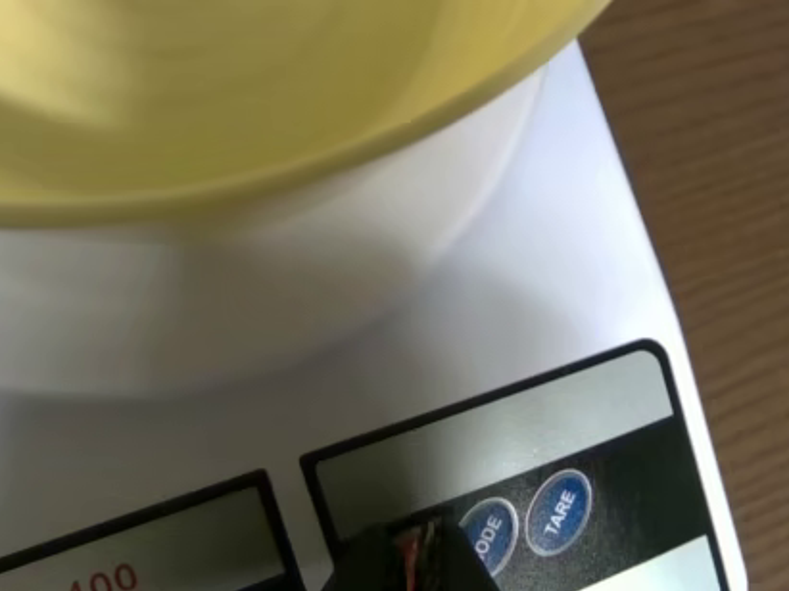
[INFO] viewer distance to the blue button seen at (557, 517): 10.9 cm
[INFO] the scale camera range: 9.6 cm
[INFO] longest side of the blue button seen at (557, 517): 1.6 cm
